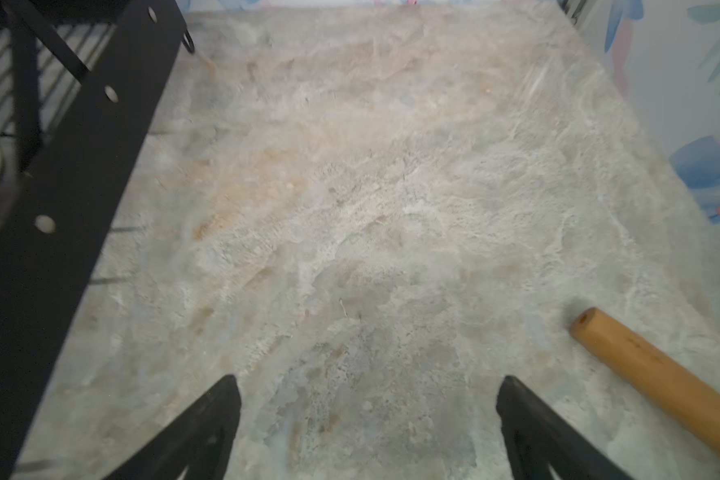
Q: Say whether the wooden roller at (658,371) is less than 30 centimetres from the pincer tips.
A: Yes.
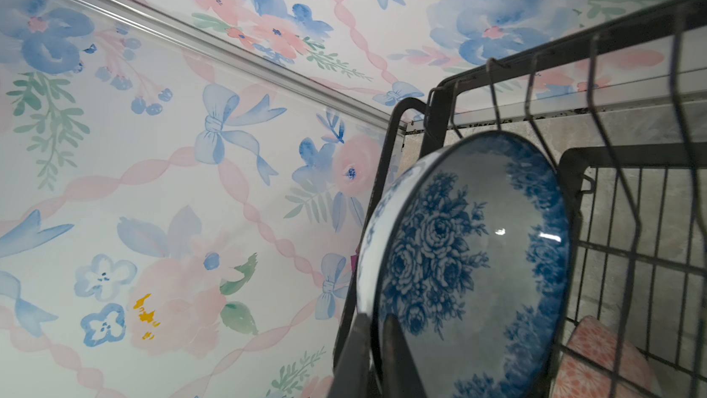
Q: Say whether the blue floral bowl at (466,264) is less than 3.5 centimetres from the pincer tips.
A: No.
